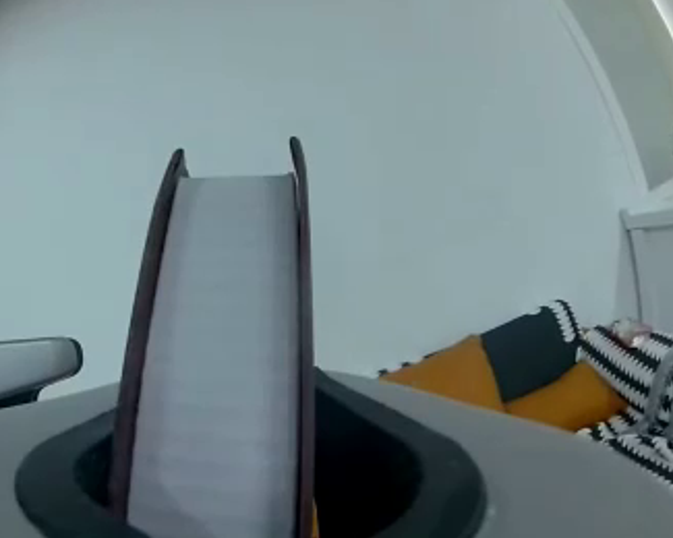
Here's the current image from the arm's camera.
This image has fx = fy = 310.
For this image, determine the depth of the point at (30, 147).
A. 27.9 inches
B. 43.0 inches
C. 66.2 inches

A

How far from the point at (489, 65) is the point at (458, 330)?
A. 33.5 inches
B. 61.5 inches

A

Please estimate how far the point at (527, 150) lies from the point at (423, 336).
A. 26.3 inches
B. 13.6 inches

A

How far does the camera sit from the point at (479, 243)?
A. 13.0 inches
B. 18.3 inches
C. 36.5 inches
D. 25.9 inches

C

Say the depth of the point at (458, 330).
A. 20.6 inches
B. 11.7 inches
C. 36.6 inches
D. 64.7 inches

C

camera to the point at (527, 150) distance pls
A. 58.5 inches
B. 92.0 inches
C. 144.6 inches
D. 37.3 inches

D

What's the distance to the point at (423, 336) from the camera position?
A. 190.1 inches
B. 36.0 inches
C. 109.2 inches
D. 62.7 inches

B

